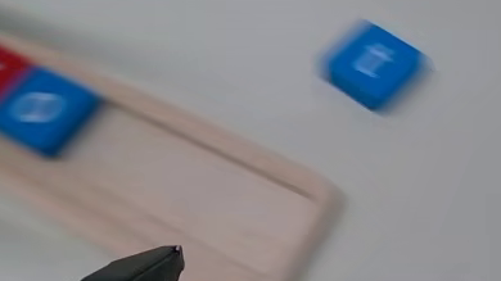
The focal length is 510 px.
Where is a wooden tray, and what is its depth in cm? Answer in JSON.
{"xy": [152, 176], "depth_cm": 19.4}
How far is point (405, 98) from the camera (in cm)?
20.3
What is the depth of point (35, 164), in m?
0.199
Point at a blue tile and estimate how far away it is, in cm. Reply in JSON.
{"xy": [41, 114], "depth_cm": 20.0}
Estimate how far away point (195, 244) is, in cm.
18.1
